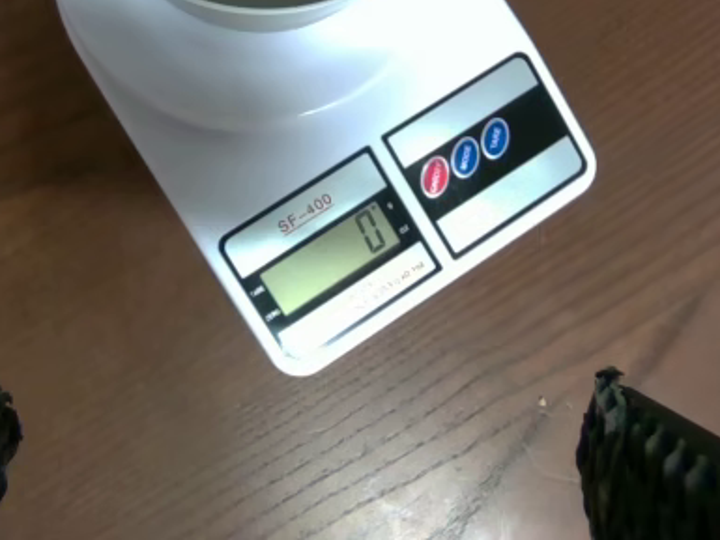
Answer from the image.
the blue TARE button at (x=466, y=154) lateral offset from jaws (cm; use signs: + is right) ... +6.4
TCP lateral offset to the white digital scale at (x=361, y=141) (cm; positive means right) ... +2.3
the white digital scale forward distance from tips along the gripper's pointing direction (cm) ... 14.5
